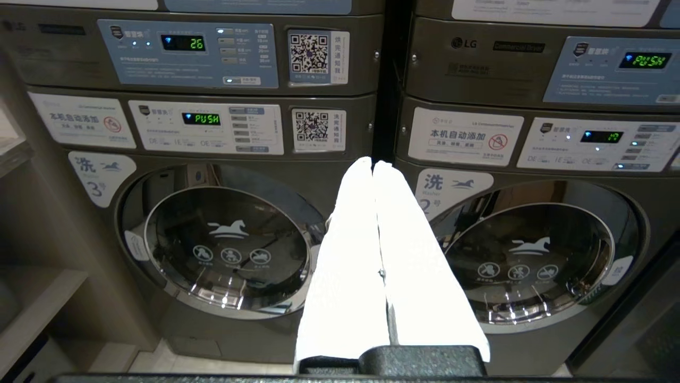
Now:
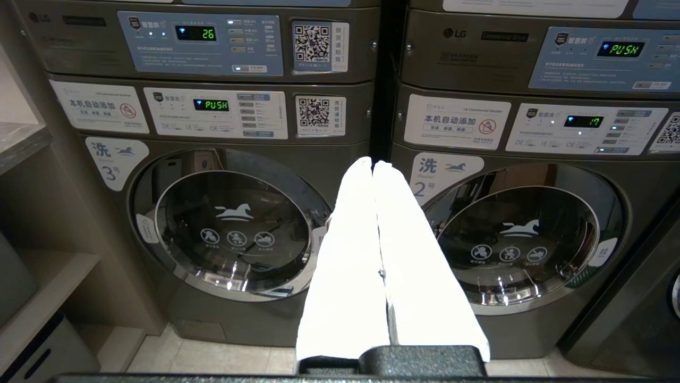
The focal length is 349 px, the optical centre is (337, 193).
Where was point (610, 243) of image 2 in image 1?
[625, 262]
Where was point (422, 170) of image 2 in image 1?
[427, 187]
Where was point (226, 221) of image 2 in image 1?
[220, 238]
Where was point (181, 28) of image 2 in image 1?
[168, 38]
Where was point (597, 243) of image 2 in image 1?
[611, 262]
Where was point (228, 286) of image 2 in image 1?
[223, 302]
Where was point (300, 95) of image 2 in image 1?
[297, 108]
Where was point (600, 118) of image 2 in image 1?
[620, 133]
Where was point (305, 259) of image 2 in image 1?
[303, 277]
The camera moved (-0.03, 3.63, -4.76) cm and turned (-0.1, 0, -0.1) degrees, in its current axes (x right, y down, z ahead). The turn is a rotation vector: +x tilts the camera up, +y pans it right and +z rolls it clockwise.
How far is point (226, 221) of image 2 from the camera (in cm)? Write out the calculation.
In image 1: (220, 238)
Lens distortion: small
Corrected for the turn = (220, 238) rotated by (0.1, 0, 0.1) degrees = (220, 237)
Shift in y = 237 - 221 = 16 px
Pixels from centre = 237 - 193 = 44 px
Depth = (focal length * move down - pixels from centre * move ahead) / shift = (349 * 3.63 - 44 * (-4.76)) / 16 = (1266.87 - (-209.44)) / 16 = 1476.31 / 16 = 92.3 cm
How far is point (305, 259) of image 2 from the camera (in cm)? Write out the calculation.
In image 1: (303, 277)
Lens distortion: small
Corrected for the turn = (303, 277) rotated by (0.1, 0, 0.1) degrees = (303, 276)
Shift in y = 276 - 259 = 17 px
Pixels from centre = 276 - 193 = 83 px
Depth = (focal length * move down - pixels from centre * move ahead) / shift = (349 * 3.63 - 83 * (-4.76)) / 17 = (1266.87 - (-395.08)) / 17 = 1661.95 / 17 = 97.8 cm
